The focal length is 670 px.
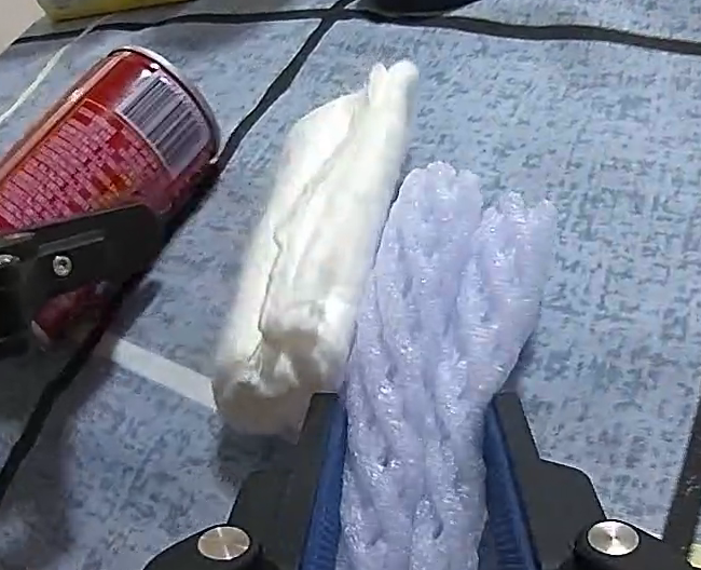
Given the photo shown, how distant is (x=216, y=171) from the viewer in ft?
0.707

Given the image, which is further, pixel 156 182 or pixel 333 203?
pixel 156 182

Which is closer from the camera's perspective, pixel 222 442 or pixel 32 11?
pixel 222 442

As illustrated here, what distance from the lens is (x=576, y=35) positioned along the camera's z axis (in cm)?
20.5

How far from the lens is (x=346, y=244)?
5.27 inches

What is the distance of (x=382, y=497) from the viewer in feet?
0.368

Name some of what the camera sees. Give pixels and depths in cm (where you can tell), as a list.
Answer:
- lilac foam net sleeve (433, 292)
- tissue (325, 238): 13.5 cm
- can (98, 162): 17.2 cm

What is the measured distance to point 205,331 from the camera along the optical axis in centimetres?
17.4

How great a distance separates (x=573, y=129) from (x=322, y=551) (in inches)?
5.49

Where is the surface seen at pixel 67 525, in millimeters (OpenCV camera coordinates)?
(-72, 61, 151)

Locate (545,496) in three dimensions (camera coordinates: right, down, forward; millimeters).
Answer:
(27, 30, 89)

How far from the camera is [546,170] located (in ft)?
0.567

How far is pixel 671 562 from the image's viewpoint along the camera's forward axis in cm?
7.0

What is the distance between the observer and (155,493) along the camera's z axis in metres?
0.149

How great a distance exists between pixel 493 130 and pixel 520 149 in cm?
1.2

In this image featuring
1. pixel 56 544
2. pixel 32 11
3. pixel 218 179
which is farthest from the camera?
pixel 32 11

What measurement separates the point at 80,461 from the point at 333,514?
9.3cm

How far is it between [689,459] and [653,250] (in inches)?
2.10
